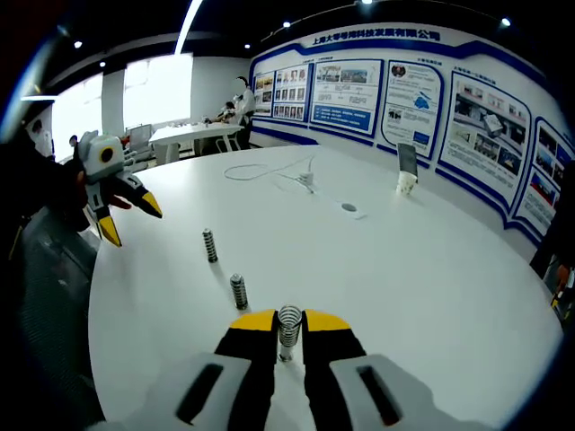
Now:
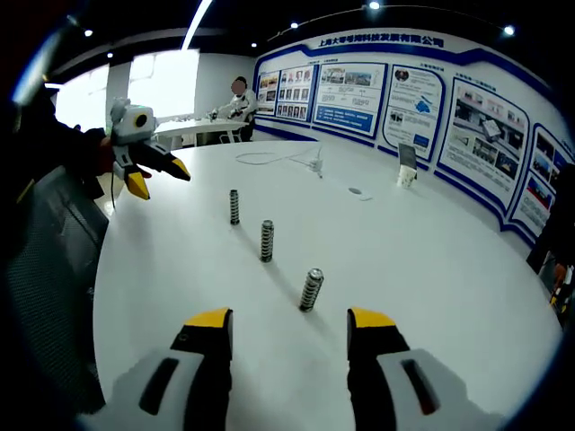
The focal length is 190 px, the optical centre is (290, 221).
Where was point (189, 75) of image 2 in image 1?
[183, 80]
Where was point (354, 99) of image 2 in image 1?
[351, 97]
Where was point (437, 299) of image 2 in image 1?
[427, 337]
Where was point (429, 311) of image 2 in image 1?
[416, 352]
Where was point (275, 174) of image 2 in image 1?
[263, 192]
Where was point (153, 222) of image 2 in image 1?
[138, 257]
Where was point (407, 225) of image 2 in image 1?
[404, 246]
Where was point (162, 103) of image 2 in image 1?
[158, 109]
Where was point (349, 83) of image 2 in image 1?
[345, 80]
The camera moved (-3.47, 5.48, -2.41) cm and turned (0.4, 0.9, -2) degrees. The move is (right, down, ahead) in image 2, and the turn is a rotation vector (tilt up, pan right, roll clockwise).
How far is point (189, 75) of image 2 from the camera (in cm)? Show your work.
Match in image 1: (183, 80)
Lens distortion: too large to triangulate
Depth ≈ 285.4 cm
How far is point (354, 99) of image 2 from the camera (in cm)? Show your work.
Match in image 1: (351, 97)
Lens distortion: too large to triangulate
Depth ≈ 200.4 cm
